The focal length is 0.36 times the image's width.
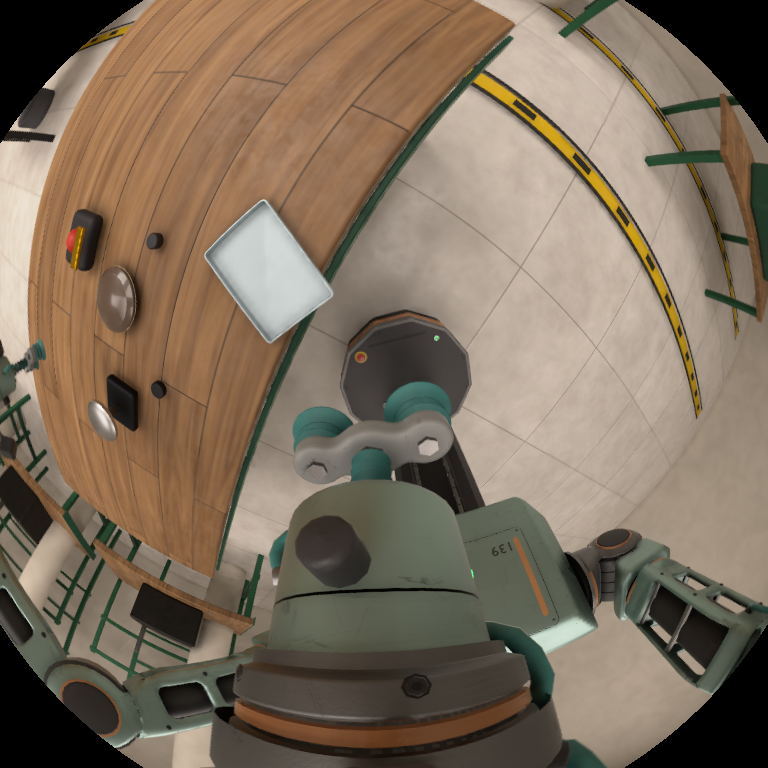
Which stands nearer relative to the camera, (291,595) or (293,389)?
(291,595)

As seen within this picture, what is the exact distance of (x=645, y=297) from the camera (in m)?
1.22

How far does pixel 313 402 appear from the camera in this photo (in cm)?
143.2

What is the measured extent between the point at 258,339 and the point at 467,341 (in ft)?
3.63

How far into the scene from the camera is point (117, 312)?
13.55 inches

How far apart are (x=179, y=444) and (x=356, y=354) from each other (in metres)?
0.71

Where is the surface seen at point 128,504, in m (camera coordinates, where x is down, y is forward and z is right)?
(0.475, 0.662, -1.008)

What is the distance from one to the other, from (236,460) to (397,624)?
0.65m

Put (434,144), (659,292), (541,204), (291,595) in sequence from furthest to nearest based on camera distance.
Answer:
(659,292)
(541,204)
(434,144)
(291,595)

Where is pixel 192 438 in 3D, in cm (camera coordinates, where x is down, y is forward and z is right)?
(12.9, 52.6, -45.2)

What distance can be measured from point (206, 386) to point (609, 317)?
202.2 cm

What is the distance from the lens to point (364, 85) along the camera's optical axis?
250 mm

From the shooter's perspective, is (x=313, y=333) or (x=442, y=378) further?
(x=313, y=333)

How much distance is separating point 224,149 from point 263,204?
147mm

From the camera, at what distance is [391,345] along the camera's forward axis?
105.1cm

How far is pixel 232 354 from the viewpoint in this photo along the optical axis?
0.45 metres

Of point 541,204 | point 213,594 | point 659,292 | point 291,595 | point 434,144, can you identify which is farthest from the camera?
point 213,594

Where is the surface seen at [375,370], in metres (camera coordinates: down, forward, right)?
(-0.054, 1.094, -0.034)

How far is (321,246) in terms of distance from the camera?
380mm

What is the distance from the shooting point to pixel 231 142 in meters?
0.28

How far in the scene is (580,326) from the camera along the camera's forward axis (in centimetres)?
131.3

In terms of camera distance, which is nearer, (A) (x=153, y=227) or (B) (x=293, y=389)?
(A) (x=153, y=227)

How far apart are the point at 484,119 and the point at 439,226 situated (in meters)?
0.67
